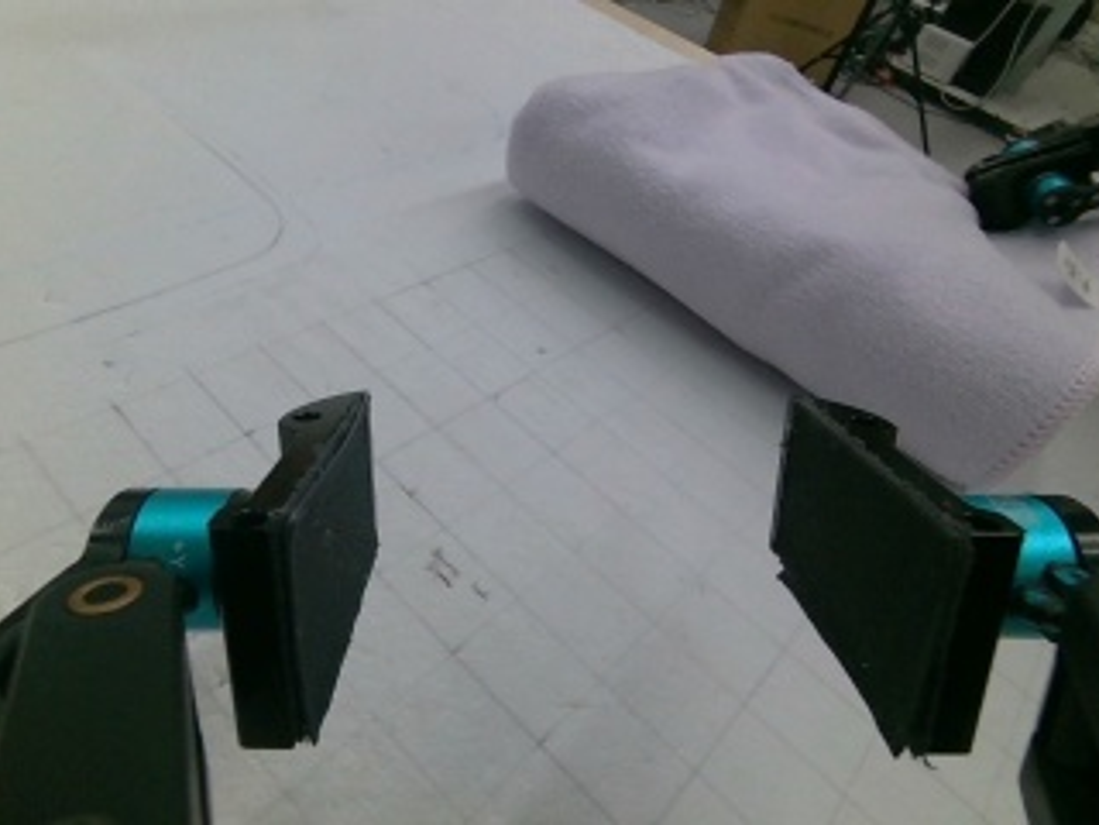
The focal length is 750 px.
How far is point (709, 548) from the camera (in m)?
0.185
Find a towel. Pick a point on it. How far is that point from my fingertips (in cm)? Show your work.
Where the fingertips would meet: at (568, 461), depth ≈ 11.4 cm
Towel: at (805, 225), depth ≈ 21.7 cm
Forward = object depth − fingertip depth = 21.7 − 11.4 = 10.3 cm
Right of the fingertips ≈ 7.8 cm
Down from the fingertips ≈ -6.2 cm
Distance = √(forward² + right² + down²) = √(10.3² + 7.8² + (-6.2)²) = 14.3 cm
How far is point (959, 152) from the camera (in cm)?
254.4
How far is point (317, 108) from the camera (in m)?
0.299
